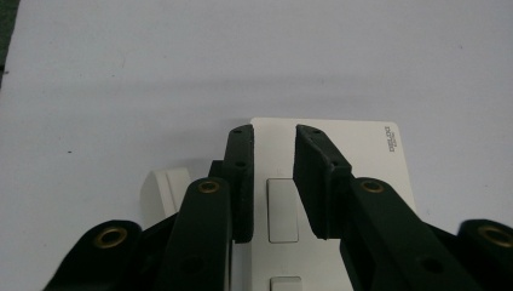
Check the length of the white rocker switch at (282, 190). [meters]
approx. 0.029 meters

